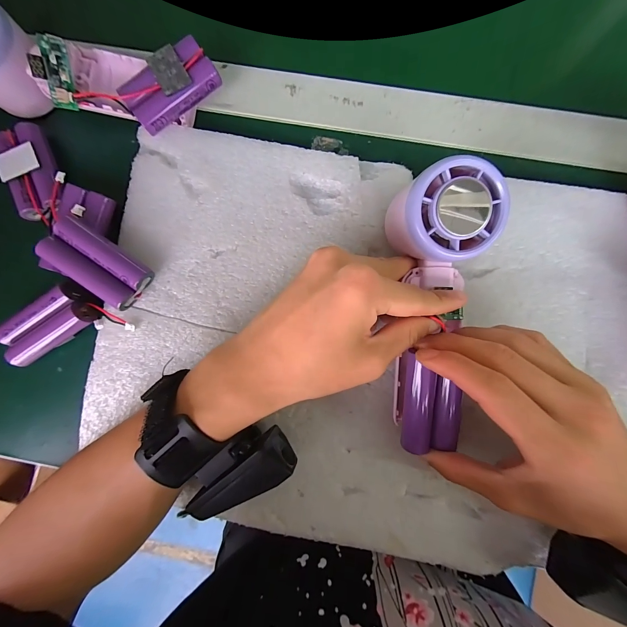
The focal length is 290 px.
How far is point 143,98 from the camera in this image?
20.5 centimetres

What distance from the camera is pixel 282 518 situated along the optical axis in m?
0.209

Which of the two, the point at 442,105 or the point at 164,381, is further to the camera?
the point at 442,105

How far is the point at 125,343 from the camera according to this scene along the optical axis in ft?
0.712

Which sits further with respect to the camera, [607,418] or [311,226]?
[311,226]

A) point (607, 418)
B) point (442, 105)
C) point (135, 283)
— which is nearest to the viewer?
point (607, 418)

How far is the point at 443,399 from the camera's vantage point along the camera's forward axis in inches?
7.11

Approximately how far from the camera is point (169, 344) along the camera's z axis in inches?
8.46

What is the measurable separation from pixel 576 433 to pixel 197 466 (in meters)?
0.186

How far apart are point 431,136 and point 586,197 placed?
0.120 metres

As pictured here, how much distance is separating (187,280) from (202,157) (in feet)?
0.309

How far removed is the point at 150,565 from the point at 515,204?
1292 mm

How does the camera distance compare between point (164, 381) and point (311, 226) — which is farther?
point (311, 226)

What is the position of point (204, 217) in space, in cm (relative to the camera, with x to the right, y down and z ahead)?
(-8.3, -7.2, 21.7)

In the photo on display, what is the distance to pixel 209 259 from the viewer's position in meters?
0.218

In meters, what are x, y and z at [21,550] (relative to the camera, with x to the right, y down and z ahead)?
(-0.169, 0.137, 0.166)

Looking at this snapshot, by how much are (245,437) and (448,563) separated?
0.558 feet

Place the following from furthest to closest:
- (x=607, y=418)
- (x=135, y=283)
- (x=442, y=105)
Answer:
(x=442, y=105)
(x=135, y=283)
(x=607, y=418)

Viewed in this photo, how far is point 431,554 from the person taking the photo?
0.203 metres

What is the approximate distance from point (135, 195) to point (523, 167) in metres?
0.297

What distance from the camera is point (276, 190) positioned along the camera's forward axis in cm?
21.8

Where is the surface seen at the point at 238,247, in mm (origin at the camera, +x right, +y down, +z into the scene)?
(-57, -50, 217)

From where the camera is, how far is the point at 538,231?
0.209 m
